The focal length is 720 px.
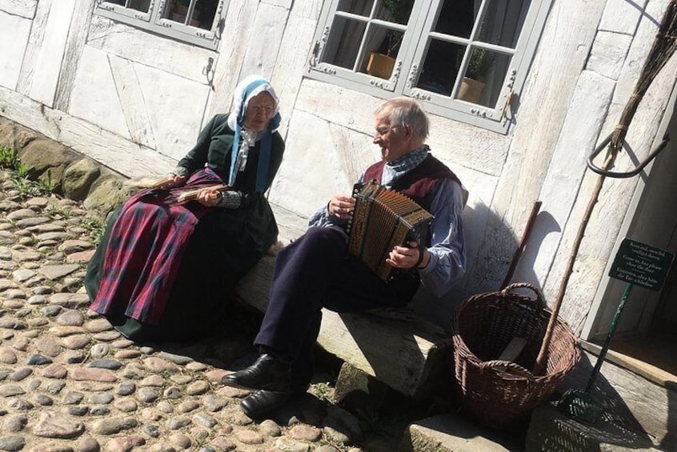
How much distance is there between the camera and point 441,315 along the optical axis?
13.7 ft

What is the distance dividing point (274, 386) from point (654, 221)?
231 centimetres

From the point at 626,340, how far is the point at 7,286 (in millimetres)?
3666

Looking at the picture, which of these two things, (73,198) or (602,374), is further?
(73,198)

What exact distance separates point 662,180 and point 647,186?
323mm

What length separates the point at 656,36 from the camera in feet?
11.0

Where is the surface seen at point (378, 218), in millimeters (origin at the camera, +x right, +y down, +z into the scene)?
(194, -35, 3445)

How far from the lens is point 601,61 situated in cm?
372

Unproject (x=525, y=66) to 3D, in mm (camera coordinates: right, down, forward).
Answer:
(1044, -895, 4020)

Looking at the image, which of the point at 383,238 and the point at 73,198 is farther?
the point at 73,198

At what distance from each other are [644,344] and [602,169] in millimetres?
1341

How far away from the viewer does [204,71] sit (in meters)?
5.60

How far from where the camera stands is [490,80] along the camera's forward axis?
424 cm

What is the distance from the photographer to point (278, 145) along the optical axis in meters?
4.41

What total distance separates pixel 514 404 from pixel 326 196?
204cm

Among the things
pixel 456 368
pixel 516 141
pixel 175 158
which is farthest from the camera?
pixel 175 158

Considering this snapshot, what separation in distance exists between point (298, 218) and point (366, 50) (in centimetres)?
121

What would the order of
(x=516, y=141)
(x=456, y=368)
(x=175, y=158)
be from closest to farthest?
1. (x=456, y=368)
2. (x=516, y=141)
3. (x=175, y=158)

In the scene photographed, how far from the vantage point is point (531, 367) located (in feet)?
12.1

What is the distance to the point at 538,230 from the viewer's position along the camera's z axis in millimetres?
3867

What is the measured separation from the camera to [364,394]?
3711 mm

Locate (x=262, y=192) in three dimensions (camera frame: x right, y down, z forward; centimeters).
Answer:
(-46, -21, 439)
